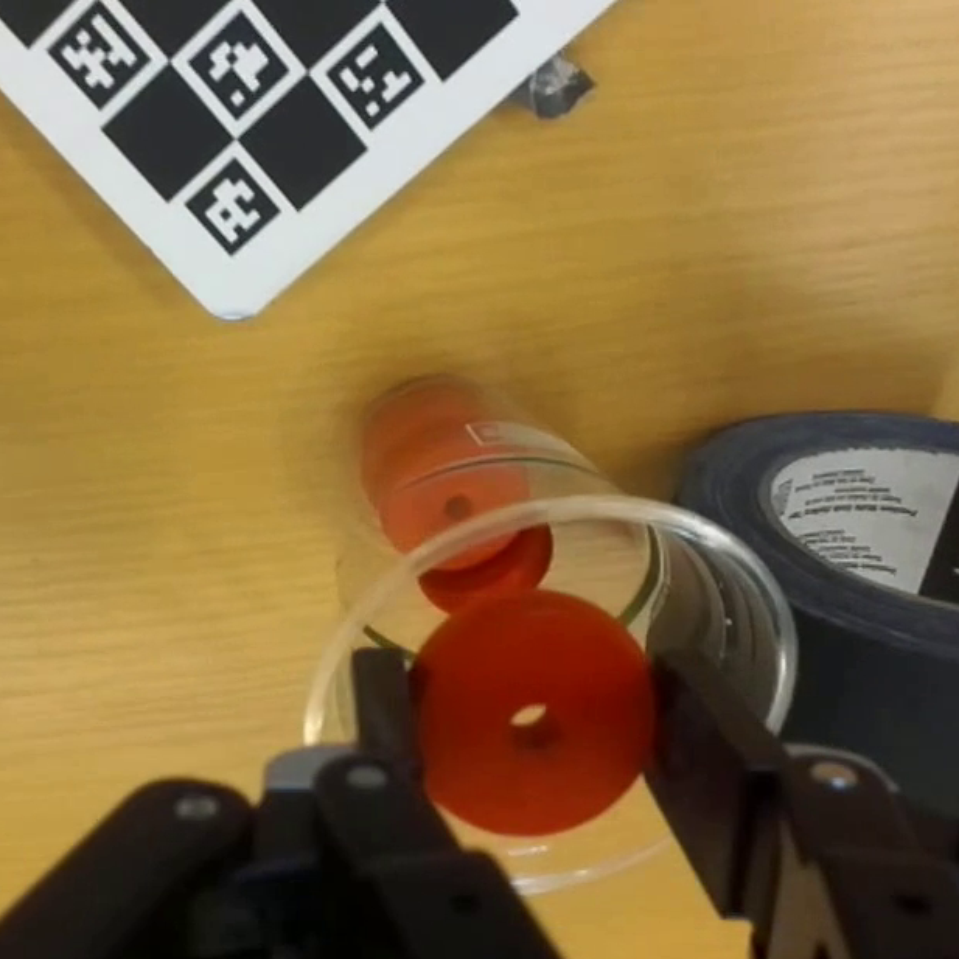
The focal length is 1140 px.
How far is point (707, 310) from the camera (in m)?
0.29
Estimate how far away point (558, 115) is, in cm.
25.5
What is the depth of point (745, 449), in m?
0.29
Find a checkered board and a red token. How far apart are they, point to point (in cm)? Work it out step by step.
Checkered board: at (249, 114), depth ≈ 23.7 cm
Red token: at (532, 678), depth ≈ 16.1 cm
Gap across the image ≈ 11.9 cm
Depth gap = 23.7 − 16.1 = 7.6 cm
Straight-line distance = √(gap across the image² + depth gap²) = √(11.9² + 7.6²) = 14.1 cm
